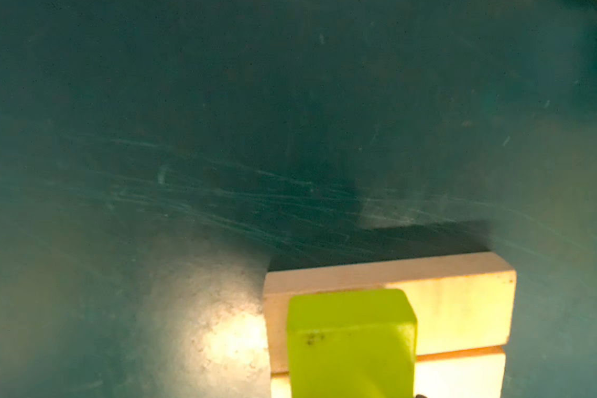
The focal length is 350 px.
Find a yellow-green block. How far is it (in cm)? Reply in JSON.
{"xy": [351, 332], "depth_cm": 7.7}
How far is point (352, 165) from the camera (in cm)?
10.4
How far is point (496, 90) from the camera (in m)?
0.103
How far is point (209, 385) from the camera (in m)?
0.119
